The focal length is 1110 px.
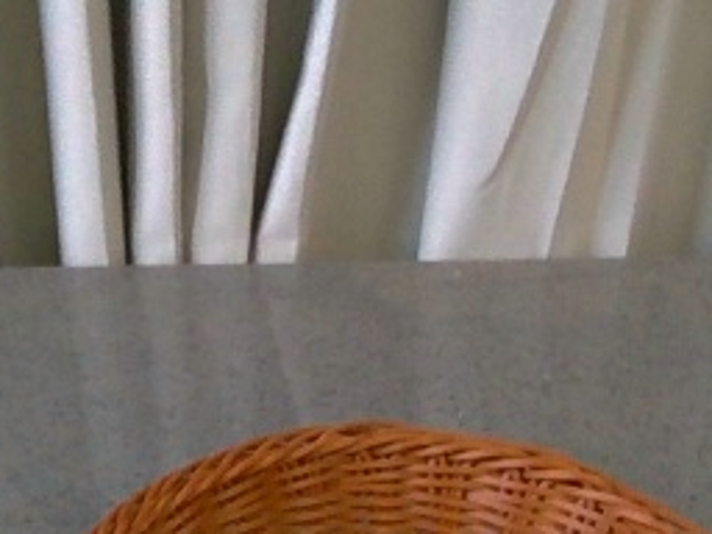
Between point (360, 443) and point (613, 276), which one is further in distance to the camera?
point (613, 276)

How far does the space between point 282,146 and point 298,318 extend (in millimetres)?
101

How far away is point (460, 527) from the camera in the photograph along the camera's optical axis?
409 mm

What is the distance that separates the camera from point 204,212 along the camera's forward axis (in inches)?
26.02

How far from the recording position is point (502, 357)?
1.978ft

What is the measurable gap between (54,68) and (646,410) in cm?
36.4

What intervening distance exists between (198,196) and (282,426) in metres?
0.181

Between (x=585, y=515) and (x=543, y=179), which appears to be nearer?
(x=585, y=515)

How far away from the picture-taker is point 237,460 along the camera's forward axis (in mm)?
397

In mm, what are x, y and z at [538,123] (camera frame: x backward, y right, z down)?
(-651, 101, -80)

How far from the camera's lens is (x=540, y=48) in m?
0.617

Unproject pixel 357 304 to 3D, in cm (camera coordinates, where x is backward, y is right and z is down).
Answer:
(-65.0, 0.0, 2.2)

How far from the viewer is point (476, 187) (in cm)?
66.4

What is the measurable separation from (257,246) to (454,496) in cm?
30.3

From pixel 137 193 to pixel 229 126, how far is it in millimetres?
72

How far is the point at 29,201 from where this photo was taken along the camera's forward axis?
26.70 inches

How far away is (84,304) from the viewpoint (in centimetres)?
63.5

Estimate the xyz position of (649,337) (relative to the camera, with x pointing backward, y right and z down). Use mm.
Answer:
(-629, 159, 40)

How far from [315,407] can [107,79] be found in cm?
22.3

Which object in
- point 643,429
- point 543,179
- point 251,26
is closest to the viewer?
point 643,429

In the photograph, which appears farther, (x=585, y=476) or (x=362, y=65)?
(x=362, y=65)

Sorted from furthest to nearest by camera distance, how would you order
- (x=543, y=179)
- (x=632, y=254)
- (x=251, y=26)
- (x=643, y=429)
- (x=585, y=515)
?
(x=632, y=254), (x=543, y=179), (x=251, y=26), (x=643, y=429), (x=585, y=515)

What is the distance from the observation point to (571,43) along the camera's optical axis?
62.1 cm
